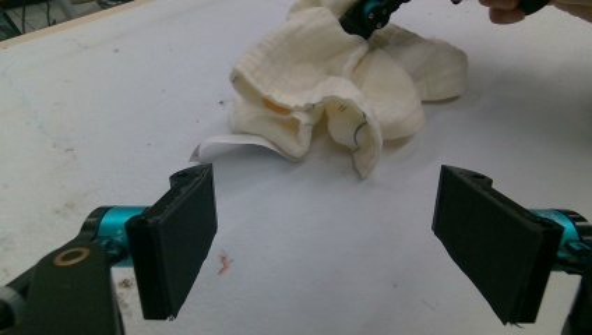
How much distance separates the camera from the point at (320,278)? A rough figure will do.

roughly 15 cm

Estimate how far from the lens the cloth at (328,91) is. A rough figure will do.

roughly 18 cm

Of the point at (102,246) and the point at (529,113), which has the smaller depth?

the point at (102,246)

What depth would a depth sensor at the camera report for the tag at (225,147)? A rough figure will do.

roughly 22 cm

